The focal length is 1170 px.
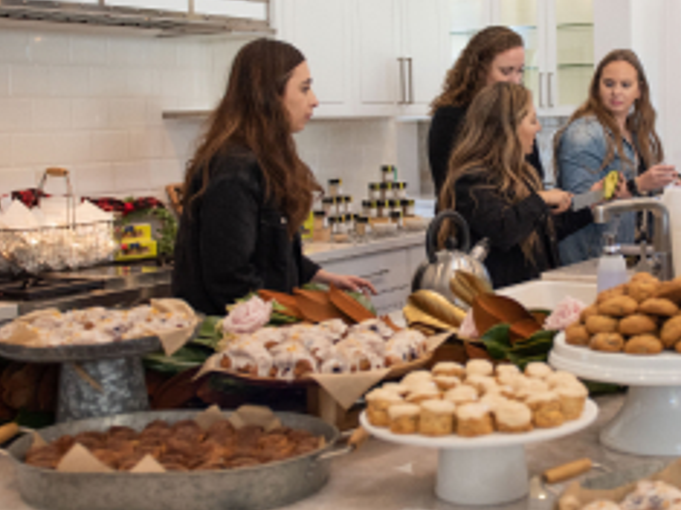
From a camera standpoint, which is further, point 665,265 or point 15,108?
point 15,108

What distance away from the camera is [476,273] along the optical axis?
2.36m

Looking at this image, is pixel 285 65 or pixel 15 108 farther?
pixel 15 108

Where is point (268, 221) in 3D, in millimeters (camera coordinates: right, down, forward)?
(-176, -86, 3006)

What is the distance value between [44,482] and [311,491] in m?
0.32

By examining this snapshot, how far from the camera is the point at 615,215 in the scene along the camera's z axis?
258 cm

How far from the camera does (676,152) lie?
263 inches

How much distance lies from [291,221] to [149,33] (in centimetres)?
175

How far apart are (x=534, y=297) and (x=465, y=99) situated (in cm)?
168

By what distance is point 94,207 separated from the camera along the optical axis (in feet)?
13.6

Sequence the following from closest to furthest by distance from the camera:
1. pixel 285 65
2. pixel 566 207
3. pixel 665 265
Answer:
pixel 665 265
pixel 285 65
pixel 566 207

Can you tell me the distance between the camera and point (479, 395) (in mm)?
1436

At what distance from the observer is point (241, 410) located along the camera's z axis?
5.35 ft

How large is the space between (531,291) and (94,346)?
4.03ft

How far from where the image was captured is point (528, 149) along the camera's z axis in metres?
3.61

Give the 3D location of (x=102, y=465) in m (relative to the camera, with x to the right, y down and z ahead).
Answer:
(-0.28, 0.25, 1.48)

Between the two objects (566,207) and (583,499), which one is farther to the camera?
(566,207)

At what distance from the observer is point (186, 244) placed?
3.04 m

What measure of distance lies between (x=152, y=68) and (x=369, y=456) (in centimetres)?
323

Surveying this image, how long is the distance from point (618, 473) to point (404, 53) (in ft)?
14.0

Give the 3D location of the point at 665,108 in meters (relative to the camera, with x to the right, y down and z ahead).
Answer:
(1.93, -0.87, 6.73)

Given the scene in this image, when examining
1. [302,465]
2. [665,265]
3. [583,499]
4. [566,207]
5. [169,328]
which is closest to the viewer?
[583,499]

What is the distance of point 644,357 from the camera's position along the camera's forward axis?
1.47 meters
